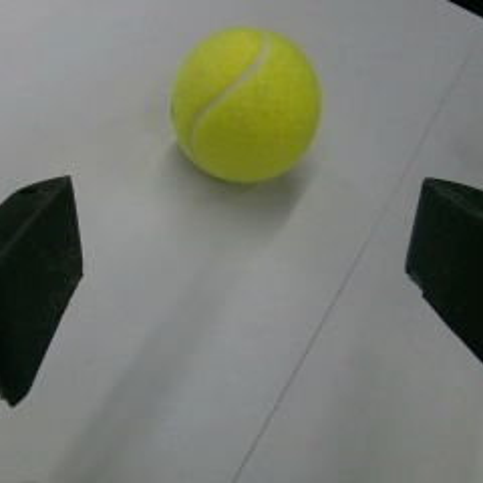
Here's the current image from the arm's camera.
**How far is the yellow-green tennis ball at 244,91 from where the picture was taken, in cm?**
The distance between the lens and the yellow-green tennis ball at 244,91 is 16.9 cm.

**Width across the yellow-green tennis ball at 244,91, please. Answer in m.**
From the image, the width of the yellow-green tennis ball at 244,91 is estimated at 0.062 m.

